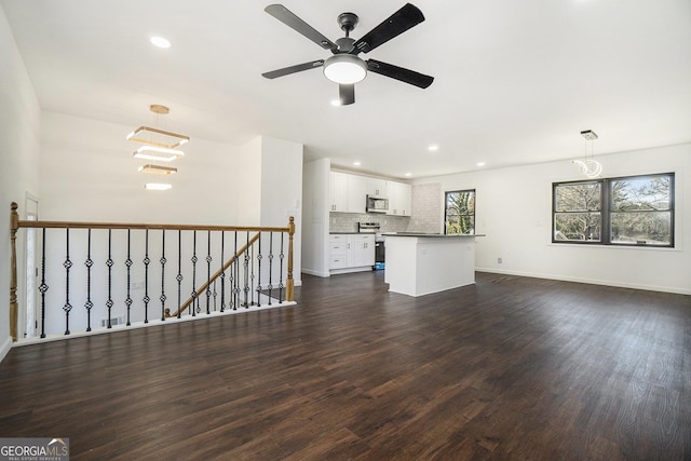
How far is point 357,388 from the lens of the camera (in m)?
2.11

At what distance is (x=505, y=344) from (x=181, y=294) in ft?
17.1

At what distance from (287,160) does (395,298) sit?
3180mm

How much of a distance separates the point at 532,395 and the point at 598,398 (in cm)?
42

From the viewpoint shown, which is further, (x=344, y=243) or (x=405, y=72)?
(x=344, y=243)

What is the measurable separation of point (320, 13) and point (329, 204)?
4.82 meters

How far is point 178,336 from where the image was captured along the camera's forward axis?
9.79ft

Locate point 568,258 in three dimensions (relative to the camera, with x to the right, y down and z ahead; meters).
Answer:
(4.80, 0.60, 6.64)

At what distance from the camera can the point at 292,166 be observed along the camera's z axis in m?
5.84

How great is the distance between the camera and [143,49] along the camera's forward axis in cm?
281

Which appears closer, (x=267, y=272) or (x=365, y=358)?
(x=365, y=358)

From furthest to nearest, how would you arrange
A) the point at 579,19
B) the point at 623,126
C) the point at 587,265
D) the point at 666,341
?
the point at 587,265 → the point at 623,126 → the point at 666,341 → the point at 579,19

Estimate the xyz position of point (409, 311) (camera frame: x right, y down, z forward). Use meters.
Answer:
(0.85, 1.07, 4.06)

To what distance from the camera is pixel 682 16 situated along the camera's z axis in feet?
7.37

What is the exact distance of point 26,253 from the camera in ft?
12.2

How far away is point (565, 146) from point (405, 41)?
15.3ft

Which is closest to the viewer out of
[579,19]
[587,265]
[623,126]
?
[579,19]

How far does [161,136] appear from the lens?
17.6 feet

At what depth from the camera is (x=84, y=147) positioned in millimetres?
4684

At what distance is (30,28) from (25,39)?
24 centimetres

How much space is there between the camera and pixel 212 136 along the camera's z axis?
552 cm

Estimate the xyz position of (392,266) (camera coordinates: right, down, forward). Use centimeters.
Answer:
(81, 62, 533)

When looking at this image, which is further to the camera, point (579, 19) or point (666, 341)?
point (666, 341)
